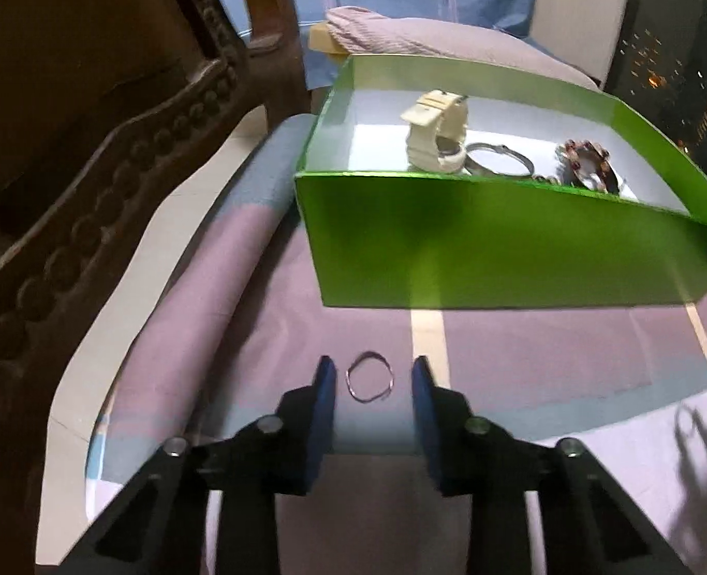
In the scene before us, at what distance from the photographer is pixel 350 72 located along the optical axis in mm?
207

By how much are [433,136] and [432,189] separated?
108 mm

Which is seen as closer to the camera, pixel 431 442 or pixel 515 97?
pixel 431 442

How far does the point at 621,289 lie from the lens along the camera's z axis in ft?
0.41

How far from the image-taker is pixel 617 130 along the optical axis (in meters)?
0.21

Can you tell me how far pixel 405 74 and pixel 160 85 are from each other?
0.665 ft

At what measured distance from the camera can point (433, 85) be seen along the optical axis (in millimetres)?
227

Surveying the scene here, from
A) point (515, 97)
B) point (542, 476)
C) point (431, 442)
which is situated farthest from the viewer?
point (515, 97)

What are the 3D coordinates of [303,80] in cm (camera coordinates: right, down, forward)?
(-4.5, -17.5, 22.7)

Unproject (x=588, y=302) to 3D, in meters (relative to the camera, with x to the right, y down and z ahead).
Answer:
(0.123, 0.008, 0.135)

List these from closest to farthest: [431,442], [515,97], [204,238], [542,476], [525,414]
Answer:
[542,476] → [431,442] → [525,414] → [204,238] → [515,97]

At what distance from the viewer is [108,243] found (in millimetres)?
82

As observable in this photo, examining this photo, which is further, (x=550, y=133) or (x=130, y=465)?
(x=550, y=133)

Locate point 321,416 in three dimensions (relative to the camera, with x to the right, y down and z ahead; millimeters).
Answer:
(-11, 41, 96)

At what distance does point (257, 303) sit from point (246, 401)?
49 mm

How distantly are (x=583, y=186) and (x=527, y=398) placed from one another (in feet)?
0.57

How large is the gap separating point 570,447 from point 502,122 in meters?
0.28

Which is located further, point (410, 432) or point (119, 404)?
point (410, 432)

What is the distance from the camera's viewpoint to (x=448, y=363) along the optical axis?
0.425 feet

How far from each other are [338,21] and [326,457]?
436mm

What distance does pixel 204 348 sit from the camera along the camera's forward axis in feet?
0.35

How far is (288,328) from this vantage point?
14.3 centimetres

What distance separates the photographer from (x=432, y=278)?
0.13 m
